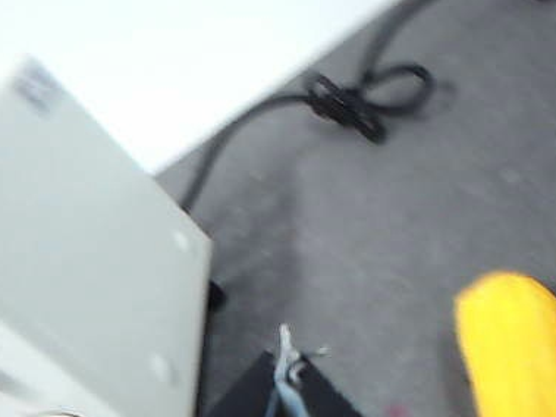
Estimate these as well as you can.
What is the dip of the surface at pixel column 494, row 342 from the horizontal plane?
Approximately 8°.

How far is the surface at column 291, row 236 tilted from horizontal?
Approximately 0°.

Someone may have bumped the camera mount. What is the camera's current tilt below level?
Approximately 25°.

